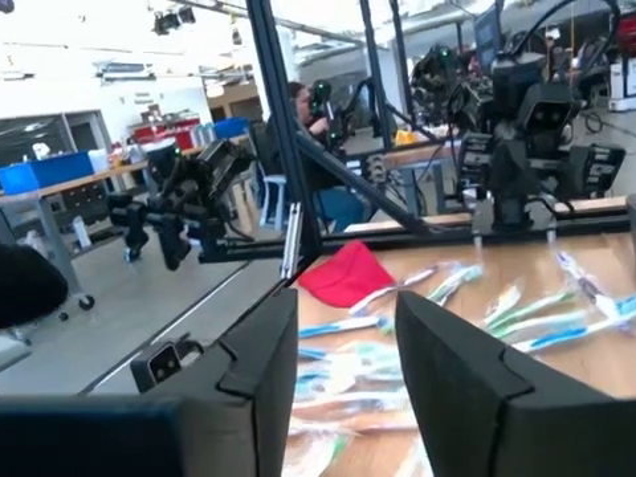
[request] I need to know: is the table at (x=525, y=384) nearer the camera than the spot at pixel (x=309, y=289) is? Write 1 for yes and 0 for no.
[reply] 1
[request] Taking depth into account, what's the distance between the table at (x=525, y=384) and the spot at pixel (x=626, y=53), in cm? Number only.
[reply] 661.0
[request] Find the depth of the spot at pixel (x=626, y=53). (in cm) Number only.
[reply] 511.7
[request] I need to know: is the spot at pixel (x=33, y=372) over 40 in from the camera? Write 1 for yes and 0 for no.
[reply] 1
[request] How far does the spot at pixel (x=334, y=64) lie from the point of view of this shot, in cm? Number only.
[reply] 463.1
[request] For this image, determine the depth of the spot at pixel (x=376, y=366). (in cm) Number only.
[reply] 42.4
